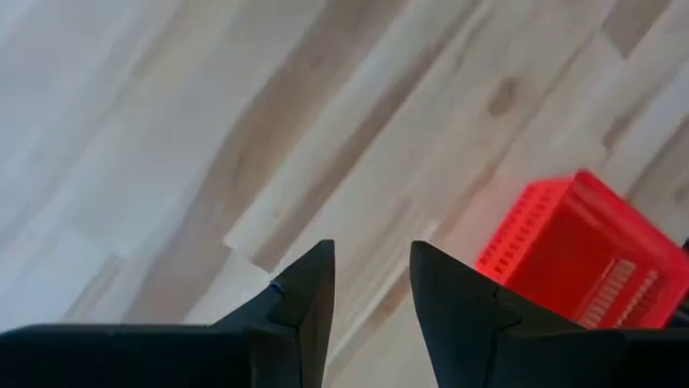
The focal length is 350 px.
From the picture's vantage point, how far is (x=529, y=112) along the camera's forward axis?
0.949 ft

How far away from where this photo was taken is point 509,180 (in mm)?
297

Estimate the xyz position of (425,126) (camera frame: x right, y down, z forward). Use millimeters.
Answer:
(62, -55, 274)

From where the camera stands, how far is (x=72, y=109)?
0.224 meters

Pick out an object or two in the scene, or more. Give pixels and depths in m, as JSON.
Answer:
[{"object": "lone red basket", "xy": [587, 264], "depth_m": 0.325}]

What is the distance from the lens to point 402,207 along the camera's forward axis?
0.923 ft

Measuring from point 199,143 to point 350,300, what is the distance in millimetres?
167

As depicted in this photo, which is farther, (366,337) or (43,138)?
(366,337)

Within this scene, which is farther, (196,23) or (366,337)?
(366,337)

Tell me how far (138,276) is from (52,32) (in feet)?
0.547

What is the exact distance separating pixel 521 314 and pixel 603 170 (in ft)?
1.071

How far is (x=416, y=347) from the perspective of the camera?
0.307 m

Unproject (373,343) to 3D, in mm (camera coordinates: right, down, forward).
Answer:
(22, 125, 298)

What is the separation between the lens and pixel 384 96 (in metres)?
0.263

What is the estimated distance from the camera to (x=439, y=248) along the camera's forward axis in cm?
29.5

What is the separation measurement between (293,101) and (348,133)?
4.6 cm

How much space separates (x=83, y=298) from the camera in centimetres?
24.6
